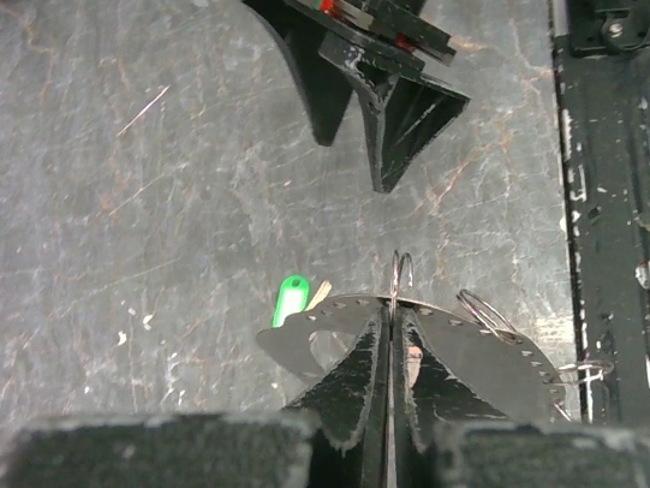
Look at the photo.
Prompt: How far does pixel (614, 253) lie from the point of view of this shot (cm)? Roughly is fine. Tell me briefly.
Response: Estimated at 34 cm.

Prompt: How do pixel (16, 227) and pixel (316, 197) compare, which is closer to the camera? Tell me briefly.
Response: Should be pixel (316, 197).

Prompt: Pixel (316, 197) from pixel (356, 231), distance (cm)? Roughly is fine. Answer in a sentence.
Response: It's about 5 cm.

